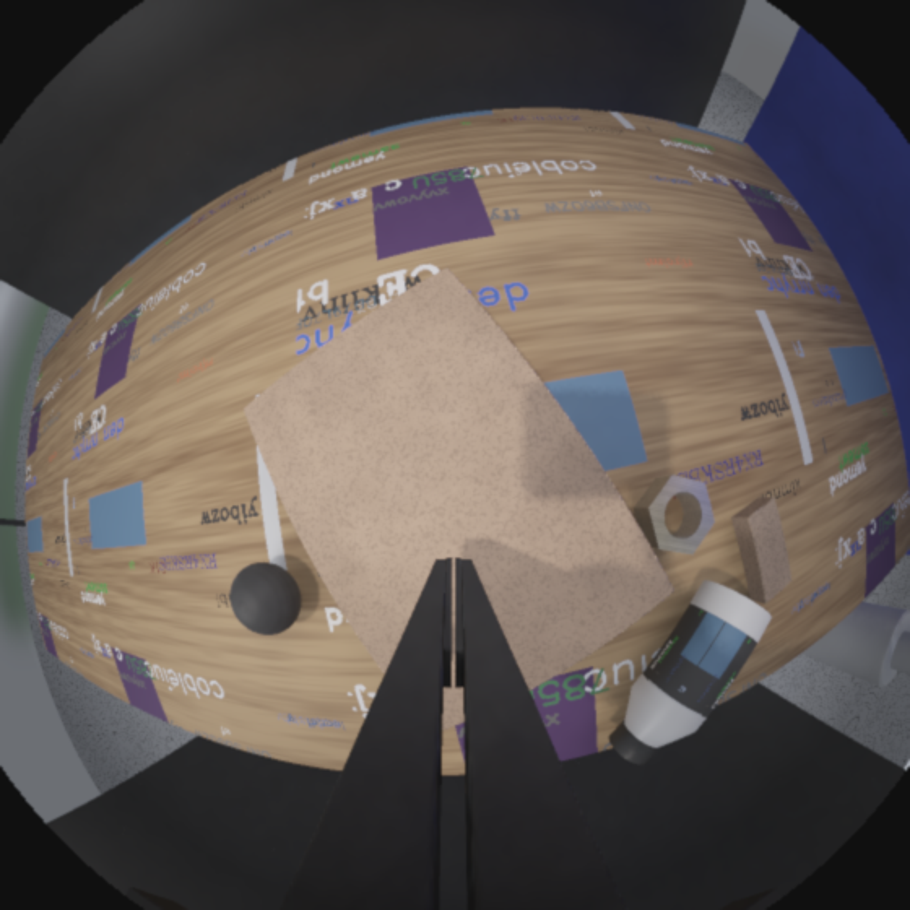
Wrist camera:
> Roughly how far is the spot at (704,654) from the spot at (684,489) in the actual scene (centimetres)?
around 9 centimetres
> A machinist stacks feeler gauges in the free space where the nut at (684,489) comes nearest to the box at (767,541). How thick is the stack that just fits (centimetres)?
around 3 centimetres
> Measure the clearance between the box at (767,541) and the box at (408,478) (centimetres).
around 7 centimetres
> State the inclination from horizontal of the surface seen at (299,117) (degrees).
around 90 deg
